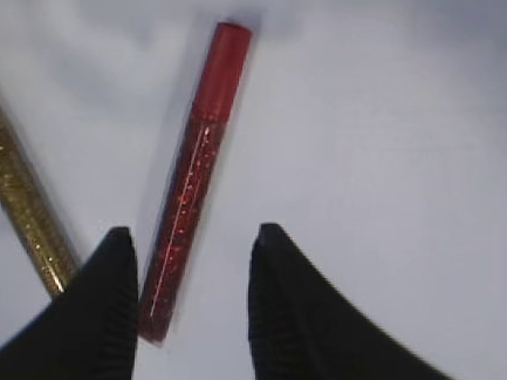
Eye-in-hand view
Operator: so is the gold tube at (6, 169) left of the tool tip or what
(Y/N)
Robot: Y
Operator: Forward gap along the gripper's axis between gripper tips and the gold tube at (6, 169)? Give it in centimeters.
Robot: 9.1 centimeters
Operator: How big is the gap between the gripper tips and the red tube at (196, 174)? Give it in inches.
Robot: 3.3 inches
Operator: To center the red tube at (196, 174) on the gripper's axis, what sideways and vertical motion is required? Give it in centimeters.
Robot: 0.4 centimeters right, 2.8 centimeters down
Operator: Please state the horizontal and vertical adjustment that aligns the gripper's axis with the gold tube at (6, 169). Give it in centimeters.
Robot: 6.7 centimeters left, 3.2 centimeters down
